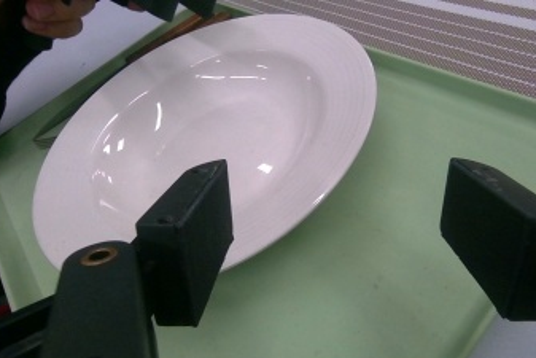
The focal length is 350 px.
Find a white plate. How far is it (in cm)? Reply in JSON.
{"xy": [250, 94], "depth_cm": 25.5}
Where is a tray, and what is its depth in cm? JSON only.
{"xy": [357, 306], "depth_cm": 15.4}
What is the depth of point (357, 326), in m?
0.149
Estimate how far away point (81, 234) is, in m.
0.186
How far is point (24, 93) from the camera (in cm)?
36.7
